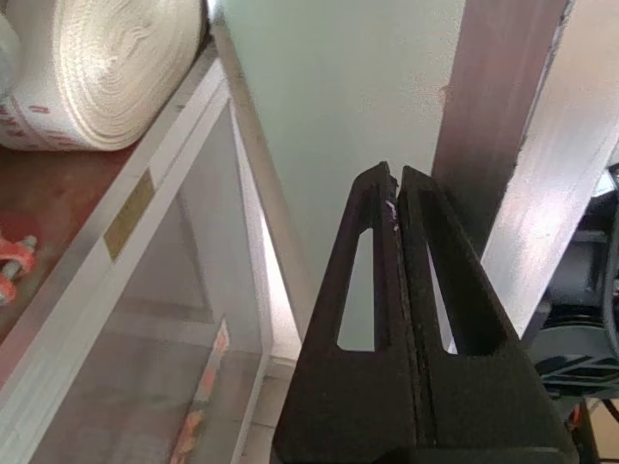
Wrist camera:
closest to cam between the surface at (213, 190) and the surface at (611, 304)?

The surface at (611, 304)

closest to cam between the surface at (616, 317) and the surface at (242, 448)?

The surface at (616, 317)

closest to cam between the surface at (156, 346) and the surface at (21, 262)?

The surface at (21, 262)

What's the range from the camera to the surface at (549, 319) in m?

0.300 m

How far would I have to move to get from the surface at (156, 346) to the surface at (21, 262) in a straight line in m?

0.237 m

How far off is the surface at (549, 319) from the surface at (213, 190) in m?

0.549 m

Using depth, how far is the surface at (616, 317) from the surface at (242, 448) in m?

0.972 m

